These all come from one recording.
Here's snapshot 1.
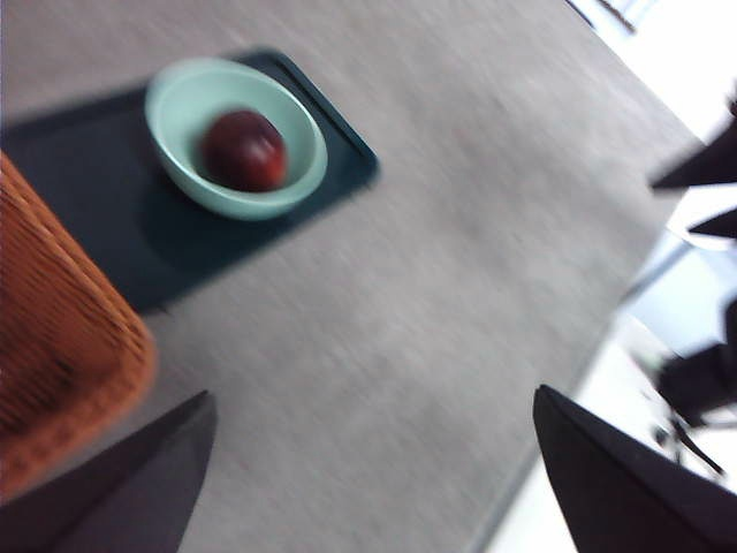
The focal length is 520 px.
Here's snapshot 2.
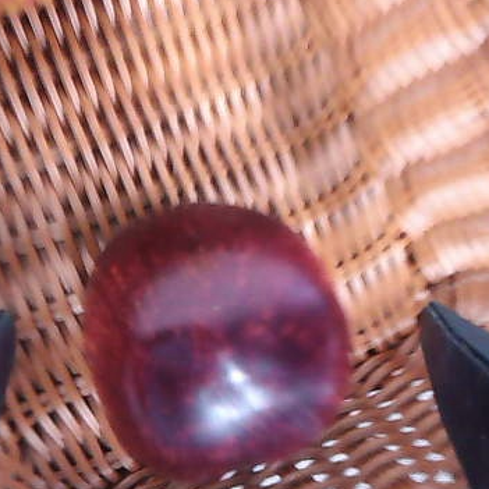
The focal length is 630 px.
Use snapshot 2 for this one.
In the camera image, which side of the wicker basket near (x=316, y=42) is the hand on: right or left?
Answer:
left
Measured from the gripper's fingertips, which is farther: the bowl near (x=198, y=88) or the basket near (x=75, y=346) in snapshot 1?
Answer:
bowl
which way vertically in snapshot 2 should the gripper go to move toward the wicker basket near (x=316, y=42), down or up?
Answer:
up
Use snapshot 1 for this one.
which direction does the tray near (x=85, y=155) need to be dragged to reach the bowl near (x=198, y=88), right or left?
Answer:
right
